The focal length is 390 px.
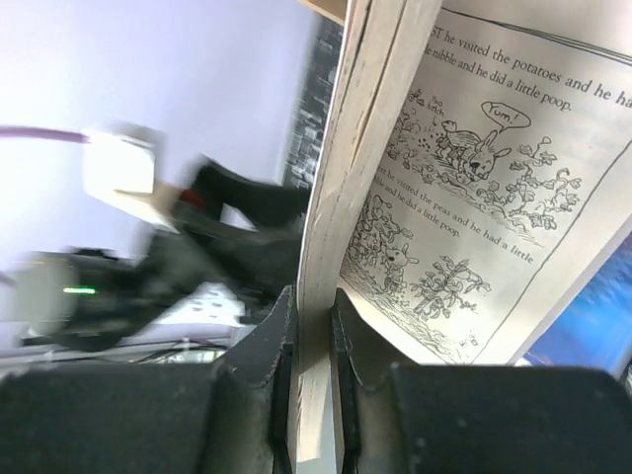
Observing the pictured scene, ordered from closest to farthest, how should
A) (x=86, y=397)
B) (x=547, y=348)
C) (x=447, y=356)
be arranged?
(x=86, y=397) < (x=447, y=356) < (x=547, y=348)

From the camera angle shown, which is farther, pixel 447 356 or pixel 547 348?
pixel 547 348

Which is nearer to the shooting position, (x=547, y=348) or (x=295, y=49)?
(x=547, y=348)

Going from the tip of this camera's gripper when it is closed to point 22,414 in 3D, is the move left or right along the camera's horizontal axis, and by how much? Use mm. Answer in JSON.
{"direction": "left", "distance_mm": 23}

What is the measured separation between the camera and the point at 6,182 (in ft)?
2.089

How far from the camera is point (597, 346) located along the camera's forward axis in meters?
0.293

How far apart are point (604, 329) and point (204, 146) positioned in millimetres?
725

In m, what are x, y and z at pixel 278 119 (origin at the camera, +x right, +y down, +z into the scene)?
(-0.089, -0.265, 0.846)

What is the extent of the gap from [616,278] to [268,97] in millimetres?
723

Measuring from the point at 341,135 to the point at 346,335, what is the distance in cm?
5.3

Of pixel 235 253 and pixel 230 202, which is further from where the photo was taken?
pixel 230 202

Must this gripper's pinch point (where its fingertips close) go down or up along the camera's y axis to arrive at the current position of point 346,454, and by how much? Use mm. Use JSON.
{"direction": "down", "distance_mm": 19}

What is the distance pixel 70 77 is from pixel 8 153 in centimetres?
16.0

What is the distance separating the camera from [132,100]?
692mm

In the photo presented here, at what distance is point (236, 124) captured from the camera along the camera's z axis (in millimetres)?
814

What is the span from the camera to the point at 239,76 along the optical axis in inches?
30.82

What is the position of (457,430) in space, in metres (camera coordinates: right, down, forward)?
(0.011, 0.015, 0.031)

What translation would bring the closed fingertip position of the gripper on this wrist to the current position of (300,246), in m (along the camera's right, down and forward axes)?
(-0.012, -0.016, 0.133)

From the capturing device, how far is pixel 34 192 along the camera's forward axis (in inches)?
26.03

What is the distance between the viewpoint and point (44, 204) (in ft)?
2.222

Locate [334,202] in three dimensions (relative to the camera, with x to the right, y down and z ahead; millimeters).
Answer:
(4, -11, 115)

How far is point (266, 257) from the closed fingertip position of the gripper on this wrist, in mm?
136

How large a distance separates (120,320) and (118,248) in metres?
0.528

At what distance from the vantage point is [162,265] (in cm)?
31.0

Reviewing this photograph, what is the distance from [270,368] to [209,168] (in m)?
0.304

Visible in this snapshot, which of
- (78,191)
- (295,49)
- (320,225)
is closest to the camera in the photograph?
(320,225)

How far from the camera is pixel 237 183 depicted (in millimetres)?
357
